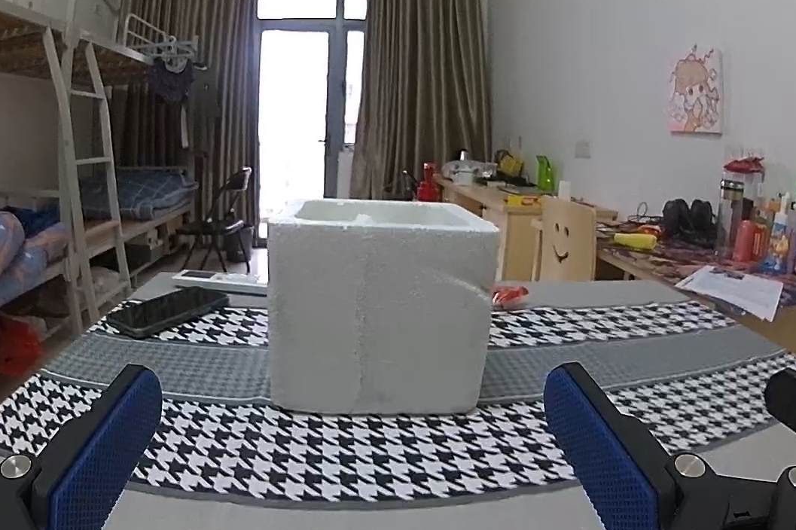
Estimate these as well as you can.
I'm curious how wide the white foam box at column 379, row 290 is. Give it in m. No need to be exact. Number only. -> 0.17
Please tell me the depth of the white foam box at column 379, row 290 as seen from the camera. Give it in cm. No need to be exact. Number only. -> 35
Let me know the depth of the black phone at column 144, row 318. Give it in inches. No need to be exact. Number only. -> 20
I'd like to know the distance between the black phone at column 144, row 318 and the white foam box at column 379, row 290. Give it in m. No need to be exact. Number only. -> 0.33
